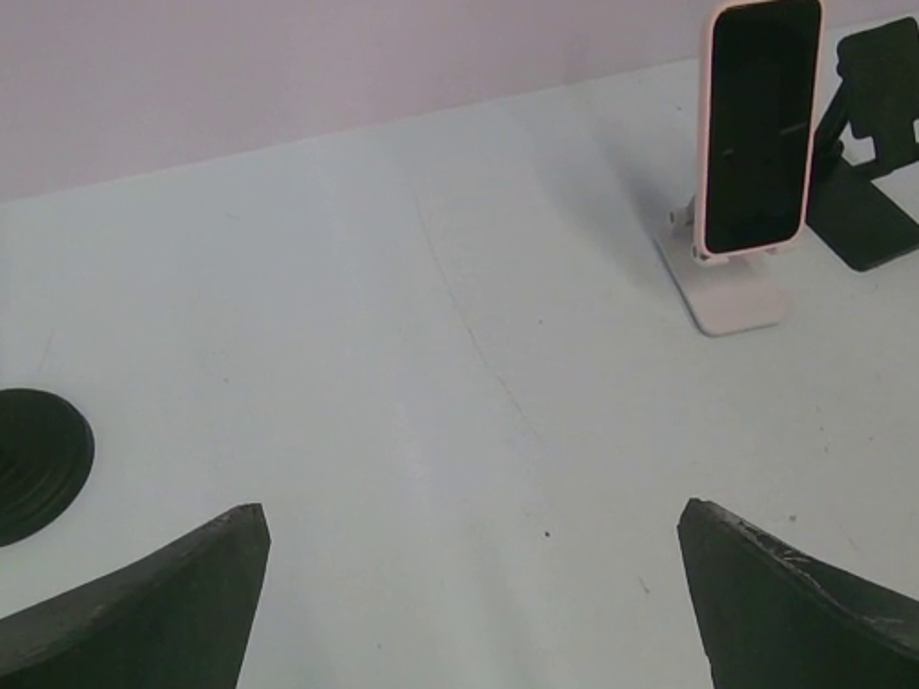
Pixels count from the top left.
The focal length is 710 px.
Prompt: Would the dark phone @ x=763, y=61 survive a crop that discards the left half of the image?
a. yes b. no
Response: a

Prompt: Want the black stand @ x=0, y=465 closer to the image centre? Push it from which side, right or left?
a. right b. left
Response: b

